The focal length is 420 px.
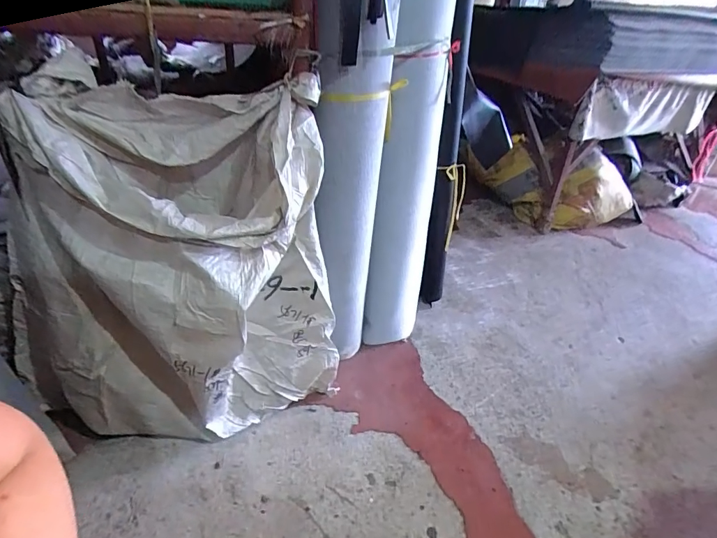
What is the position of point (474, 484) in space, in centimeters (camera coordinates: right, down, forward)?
(31.0, 57.5, 113.0)

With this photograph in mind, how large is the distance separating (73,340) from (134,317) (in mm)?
191

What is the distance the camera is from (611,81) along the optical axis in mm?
2109

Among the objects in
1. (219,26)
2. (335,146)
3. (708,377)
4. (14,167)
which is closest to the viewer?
(14,167)

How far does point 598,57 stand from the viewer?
85.66 inches

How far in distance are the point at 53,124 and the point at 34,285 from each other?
367mm

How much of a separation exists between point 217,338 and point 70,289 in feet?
1.112

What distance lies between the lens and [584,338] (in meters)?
1.685

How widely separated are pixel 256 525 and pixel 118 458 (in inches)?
16.90

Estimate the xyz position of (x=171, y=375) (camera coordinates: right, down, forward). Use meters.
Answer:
(-0.466, 0.266, 1.054)

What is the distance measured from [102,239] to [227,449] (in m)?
0.654

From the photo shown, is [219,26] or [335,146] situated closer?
[219,26]

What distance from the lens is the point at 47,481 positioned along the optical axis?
29.8cm

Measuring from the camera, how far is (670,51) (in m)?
2.085

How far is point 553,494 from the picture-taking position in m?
1.116

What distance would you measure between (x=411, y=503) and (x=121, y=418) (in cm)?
77.8

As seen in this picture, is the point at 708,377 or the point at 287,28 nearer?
the point at 287,28

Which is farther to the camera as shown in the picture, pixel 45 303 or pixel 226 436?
pixel 226 436

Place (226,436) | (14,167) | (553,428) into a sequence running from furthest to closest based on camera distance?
(553,428)
(226,436)
(14,167)

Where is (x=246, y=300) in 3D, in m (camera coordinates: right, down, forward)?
(-0.236, 0.066, 0.888)

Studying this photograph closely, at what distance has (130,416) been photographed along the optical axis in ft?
3.613

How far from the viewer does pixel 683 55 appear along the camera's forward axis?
2.159m

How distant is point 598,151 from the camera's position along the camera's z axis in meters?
2.418
